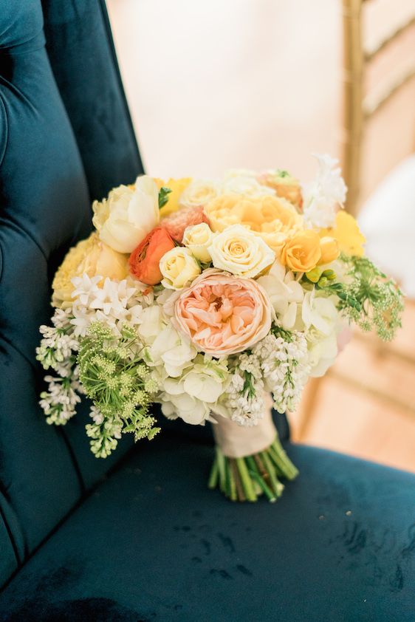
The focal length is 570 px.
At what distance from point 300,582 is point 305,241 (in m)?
0.43

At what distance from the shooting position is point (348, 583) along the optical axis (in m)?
0.71

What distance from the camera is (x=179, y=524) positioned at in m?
0.81

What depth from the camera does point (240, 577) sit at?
0.73 meters

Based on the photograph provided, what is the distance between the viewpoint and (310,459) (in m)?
0.93

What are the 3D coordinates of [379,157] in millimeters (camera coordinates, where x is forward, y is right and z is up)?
(2529, 764, 682)

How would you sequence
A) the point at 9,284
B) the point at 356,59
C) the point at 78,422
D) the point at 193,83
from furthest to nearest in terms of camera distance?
the point at 193,83, the point at 356,59, the point at 78,422, the point at 9,284

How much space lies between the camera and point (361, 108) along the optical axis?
1.22 metres

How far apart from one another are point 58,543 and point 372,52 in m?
1.07

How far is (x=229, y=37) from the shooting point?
2959 millimetres

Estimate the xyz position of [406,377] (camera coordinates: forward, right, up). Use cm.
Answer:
(167, 58, -20)

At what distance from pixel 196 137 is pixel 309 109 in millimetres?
582

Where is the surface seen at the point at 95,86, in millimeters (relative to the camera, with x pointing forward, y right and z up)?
(817, -161, 322)

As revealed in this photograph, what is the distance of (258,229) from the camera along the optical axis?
0.68 meters

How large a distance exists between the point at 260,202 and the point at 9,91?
1.13ft

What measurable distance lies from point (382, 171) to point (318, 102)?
53 cm

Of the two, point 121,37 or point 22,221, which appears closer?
point 22,221

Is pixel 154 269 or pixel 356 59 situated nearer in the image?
pixel 154 269

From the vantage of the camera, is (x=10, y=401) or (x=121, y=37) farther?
(x=121, y=37)

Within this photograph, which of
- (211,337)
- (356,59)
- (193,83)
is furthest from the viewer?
(193,83)

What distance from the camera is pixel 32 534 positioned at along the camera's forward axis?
791 millimetres

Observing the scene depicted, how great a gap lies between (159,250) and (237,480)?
395 mm

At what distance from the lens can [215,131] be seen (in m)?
2.68
